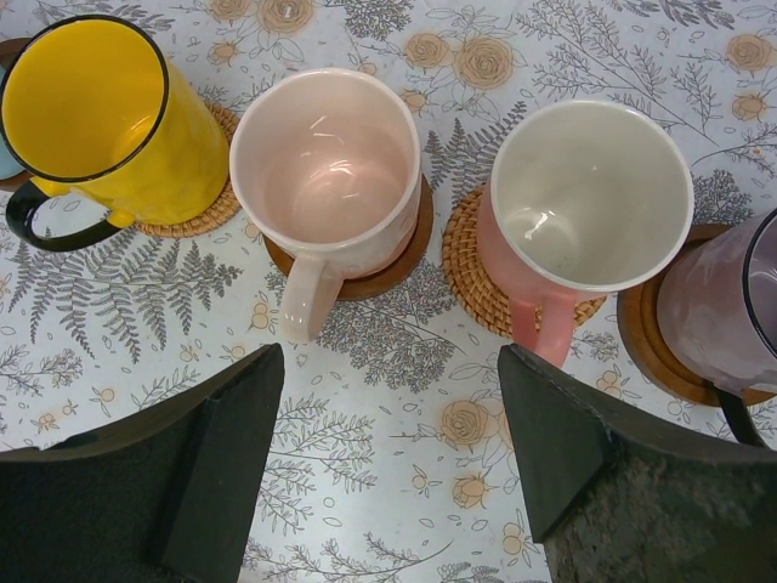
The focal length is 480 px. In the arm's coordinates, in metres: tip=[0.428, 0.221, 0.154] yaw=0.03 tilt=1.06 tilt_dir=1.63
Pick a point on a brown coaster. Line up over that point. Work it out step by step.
Brown coaster: at (476, 292)
Where the gripper would land: (407, 371)
Offset right in the picture ≈ 0.043 m
Offset up in the picture ≈ 0.048 m
Picture right, in the arm's axes = (cos(yaw), sin(yaw)) = (cos(0.03), sin(0.03)) = (1.000, 0.030)
Picture up, in the arm's axes = (-sin(yaw), cos(yaw)) = (-0.030, 1.000)
Move = offset right × picture right + offset up × picture up = 0.043 × (1.000, 0.030) + 0.048 × (-0.030, 1.000) = (0.042, 0.049) m
Target = tip + move = (0.428, 0.221) + (0.042, 0.049) = (0.470, 0.270) m
Length of the move = √(0.042² + 0.049²) = 0.065 m
Lined up to begin with (within 0.02 m)? 0.065 ≥ 0.02, so no
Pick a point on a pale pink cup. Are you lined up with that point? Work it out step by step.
Pale pink cup: at (586, 207)
Where the gripper would land: (407, 371)
Offset right in the picture ≈ 0.103 m
Offset up in the picture ≈ 0.089 m
Picture right, in the arm's axes = (cos(yaw), sin(yaw)) = (cos(0.03), sin(0.03)) = (1.000, 0.030)
Picture up, in the arm's axes = (-sin(yaw), cos(yaw)) = (-0.030, 1.000)
Move = offset right × picture right + offset up × picture up = 0.103 × (1.000, 0.030) + 0.089 × (-0.030, 1.000) = (0.100, 0.092) m
Target = tip + move = (0.428, 0.221) + (0.100, 0.092) = (0.528, 0.313) m
Length of the move = √(0.100² + 0.092²) = 0.136 m
Lined up (within 0.02 m)? 0.136 ≥ 0.02, so no
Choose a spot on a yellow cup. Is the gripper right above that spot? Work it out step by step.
Yellow cup: at (106, 122)
Where the gripper would land: (407, 371)
Offset right in the picture ≈ -0.180 m
Offset up in the picture ≈ 0.147 m
Picture right, in the arm's axes = (cos(yaw), sin(yaw)) = (cos(0.03), sin(0.03)) = (1.000, 0.030)
Picture up, in the arm's axes = (-sin(yaw), cos(yaw)) = (-0.030, 1.000)
Move = offset right × picture right + offset up × picture up = -0.180 × (1.000, 0.030) + 0.147 × (-0.030, 1.000) = (-0.184, 0.142) m
Target = tip + move = (0.428, 0.221) + (-0.184, 0.142) = (0.244, 0.363) m
Length of the move = √((-0.184)² + 0.142²) = 0.232 m
Lined up (within 0.02 m)? 0.232 ≥ 0.02, so no
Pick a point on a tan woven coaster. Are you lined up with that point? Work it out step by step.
Tan woven coaster: at (225, 207)
Where the gripper would land: (407, 371)
Offset right in the picture ≈ -0.116 m
Offset up in the picture ≈ 0.105 m
Picture right, in the arm's axes = (cos(yaw), sin(yaw)) = (cos(0.03), sin(0.03)) = (1.000, 0.030)
Picture up, in the arm's axes = (-sin(yaw), cos(yaw)) = (-0.030, 1.000)
Move = offset right × picture right + offset up × picture up = -0.116 × (1.000, 0.030) + 0.105 × (-0.030, 1.000) = (-0.119, 0.102) m
Target = tip + move = (0.428, 0.221) + (-0.119, 0.102) = (0.309, 0.323) m
Length of the move = √((-0.119)² + 0.102²) = 0.157 m
Lined up (within 0.02 m)? 0.157 ≥ 0.02, so no
